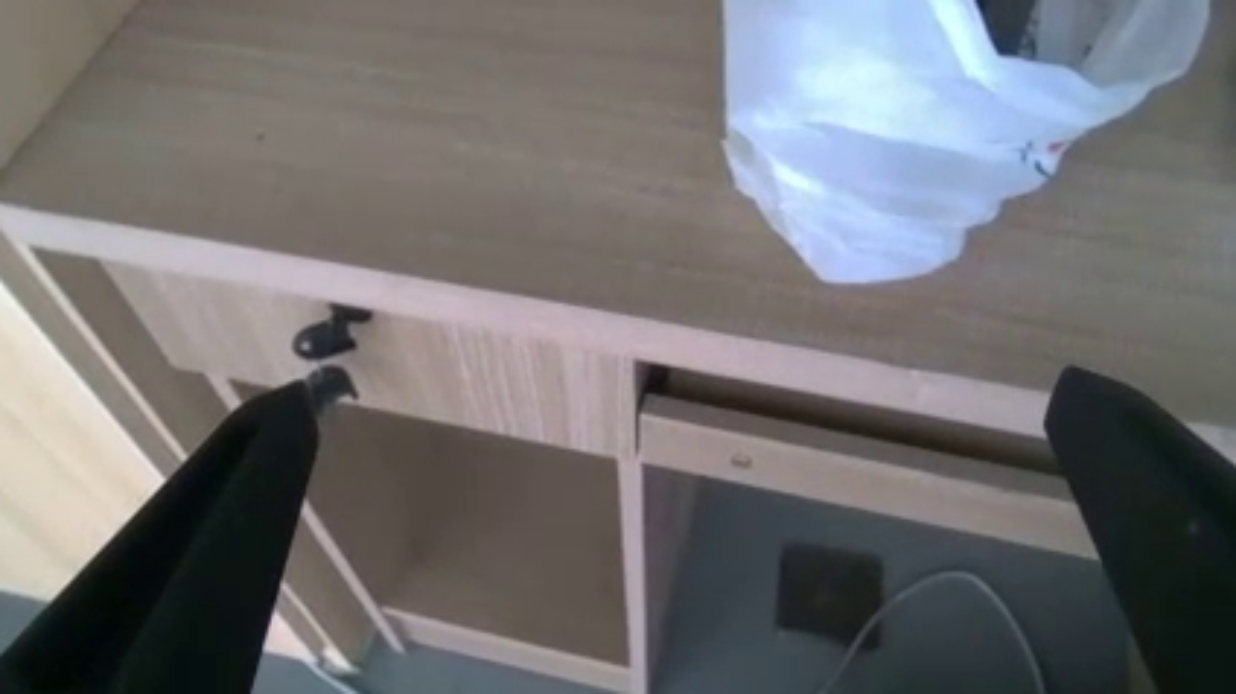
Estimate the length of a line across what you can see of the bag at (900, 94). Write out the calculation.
Actual span ≈ 15.0 cm
Endpoints: (727, 94), (1144, 94)
Span in pixels = 1144 − 727 = 417 px
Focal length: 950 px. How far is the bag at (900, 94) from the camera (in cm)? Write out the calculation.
Distance from the camera = focal length × actual span / span in pixels = 950 × 15.0 / 417 = 34.2 cm
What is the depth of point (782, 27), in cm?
33.8
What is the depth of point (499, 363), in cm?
47.7
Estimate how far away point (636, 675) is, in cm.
88.6
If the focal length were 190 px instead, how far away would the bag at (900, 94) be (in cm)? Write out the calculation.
Distance from the camera = focal length × actual span / span in pixels = 190 × 15.0 / 417 = 6.8 cm
